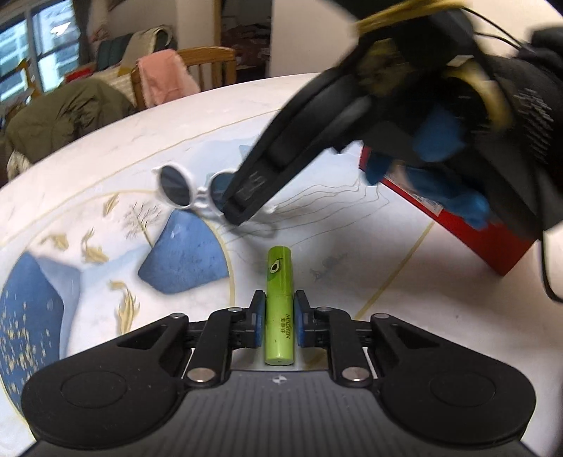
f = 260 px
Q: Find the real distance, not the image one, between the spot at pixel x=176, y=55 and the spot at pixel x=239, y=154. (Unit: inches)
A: Approximately 33.5 in
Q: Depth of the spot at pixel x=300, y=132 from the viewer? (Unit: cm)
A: Approximately 9.3 cm
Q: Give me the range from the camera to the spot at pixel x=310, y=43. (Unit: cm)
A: Approximately 83.5 cm
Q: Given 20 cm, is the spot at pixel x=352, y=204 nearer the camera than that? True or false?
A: False
